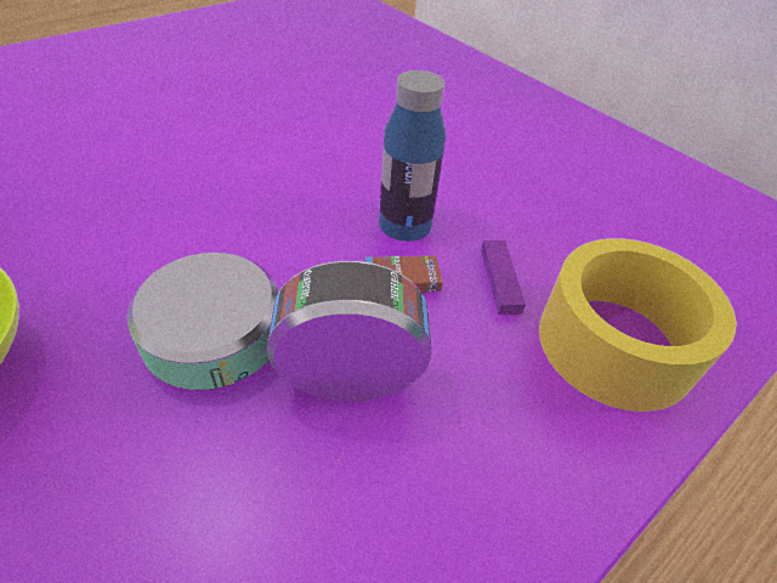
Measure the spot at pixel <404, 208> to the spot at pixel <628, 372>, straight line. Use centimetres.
18.2cm
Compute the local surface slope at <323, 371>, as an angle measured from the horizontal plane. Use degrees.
90°
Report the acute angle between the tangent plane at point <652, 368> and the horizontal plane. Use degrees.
90°
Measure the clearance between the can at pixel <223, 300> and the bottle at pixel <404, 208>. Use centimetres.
10.6cm
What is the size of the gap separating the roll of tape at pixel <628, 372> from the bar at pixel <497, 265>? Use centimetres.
1.2cm
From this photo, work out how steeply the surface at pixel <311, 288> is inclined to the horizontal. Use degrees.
27°
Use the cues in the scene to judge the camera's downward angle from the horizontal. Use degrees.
47°
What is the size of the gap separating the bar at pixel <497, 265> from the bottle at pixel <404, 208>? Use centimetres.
4.2cm
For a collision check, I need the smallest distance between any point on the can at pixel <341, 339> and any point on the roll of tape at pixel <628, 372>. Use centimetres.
8.1cm
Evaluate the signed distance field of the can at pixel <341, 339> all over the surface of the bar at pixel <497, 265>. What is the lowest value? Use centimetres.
7.4cm
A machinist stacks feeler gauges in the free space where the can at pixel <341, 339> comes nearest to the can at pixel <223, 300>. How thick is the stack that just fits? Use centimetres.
0.6cm
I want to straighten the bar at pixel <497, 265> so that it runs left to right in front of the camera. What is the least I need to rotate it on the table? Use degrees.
86°
